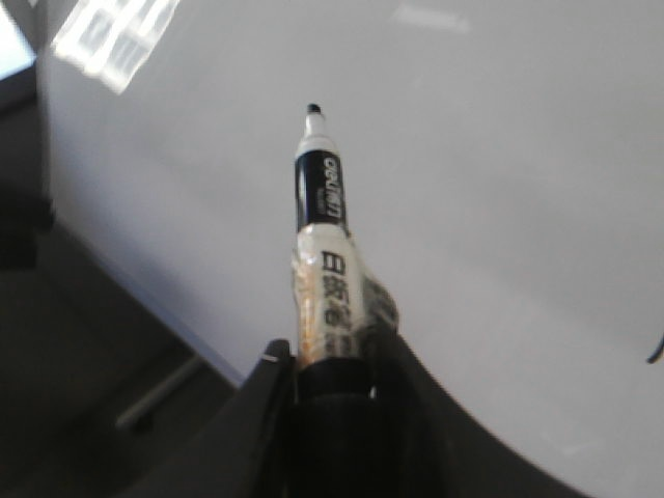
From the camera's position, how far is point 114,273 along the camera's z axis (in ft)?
2.19

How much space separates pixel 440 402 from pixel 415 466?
1.9 cm

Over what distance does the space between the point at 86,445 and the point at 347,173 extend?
1161 millimetres

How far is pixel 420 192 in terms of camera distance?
0.35 metres

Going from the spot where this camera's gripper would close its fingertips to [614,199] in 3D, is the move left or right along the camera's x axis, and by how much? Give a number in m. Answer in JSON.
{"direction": "right", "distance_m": 0.153}

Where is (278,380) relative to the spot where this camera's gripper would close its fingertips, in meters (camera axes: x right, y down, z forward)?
(-0.012, -0.005, -0.020)

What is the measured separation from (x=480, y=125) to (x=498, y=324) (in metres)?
0.13

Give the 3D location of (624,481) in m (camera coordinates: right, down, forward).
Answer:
(0.172, 0.143, 0.300)

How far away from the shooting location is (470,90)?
1.052 feet

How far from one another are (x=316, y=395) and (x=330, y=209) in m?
0.07

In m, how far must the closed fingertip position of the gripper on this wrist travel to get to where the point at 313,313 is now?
0.02

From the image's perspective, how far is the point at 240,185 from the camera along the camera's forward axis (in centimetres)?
47.8

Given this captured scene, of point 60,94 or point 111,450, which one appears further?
point 111,450

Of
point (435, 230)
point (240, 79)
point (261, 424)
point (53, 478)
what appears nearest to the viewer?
point (261, 424)

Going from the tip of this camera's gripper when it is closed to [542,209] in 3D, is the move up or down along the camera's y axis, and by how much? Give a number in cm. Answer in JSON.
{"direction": "up", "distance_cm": 4.9}

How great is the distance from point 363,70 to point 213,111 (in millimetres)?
177

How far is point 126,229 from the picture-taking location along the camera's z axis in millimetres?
625

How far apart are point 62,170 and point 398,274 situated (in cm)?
53.2

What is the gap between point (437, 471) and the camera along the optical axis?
6.6 cm

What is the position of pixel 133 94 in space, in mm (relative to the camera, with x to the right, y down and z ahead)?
(-212, -154, 557)

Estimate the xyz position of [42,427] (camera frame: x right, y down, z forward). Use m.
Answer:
(-0.630, 0.419, 1.132)

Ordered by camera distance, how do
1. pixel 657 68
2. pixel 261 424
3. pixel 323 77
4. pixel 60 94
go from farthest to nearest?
pixel 60 94 → pixel 323 77 → pixel 657 68 → pixel 261 424

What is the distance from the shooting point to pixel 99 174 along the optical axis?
0.64 meters

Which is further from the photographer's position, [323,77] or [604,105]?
[323,77]

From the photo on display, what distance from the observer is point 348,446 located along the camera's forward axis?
8.8cm

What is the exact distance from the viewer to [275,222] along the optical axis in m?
0.46

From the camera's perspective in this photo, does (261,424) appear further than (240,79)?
No
